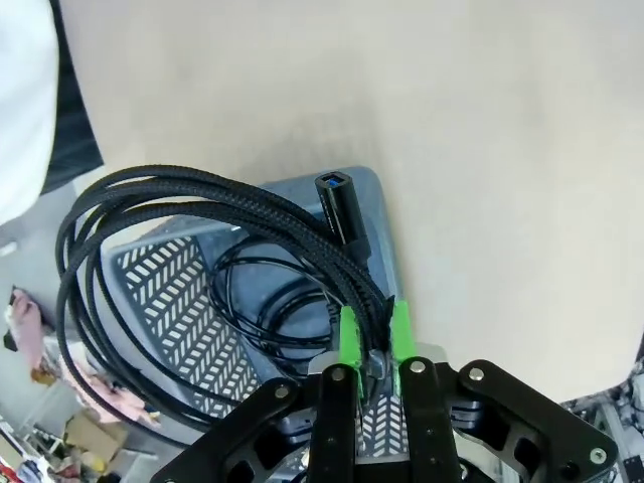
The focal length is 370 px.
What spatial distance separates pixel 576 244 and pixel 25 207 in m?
0.634

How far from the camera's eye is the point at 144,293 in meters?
0.296

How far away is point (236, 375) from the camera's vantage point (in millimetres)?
413

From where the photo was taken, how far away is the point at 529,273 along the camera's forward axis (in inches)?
12.94

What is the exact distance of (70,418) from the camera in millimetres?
2290

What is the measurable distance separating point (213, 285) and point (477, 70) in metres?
0.336

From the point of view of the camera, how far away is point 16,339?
1.779 m

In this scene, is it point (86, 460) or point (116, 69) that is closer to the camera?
point (116, 69)

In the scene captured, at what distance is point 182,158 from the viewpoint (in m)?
0.342

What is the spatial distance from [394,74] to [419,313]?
23.8 cm

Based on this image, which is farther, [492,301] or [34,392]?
[34,392]

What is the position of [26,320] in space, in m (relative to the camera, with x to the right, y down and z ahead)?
(-1.999, 0.495, 1.847)

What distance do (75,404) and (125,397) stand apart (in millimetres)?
762

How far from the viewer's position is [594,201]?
11.13 inches

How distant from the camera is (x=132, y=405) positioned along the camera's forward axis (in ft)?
6.592

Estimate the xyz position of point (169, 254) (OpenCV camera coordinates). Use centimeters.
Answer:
(-15.0, 0.7, 33.5)

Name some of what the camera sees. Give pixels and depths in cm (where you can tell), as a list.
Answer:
- plug (341, 205): 13.1 cm
- coiled cable (190, 208)

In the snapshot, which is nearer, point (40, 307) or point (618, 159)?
point (618, 159)
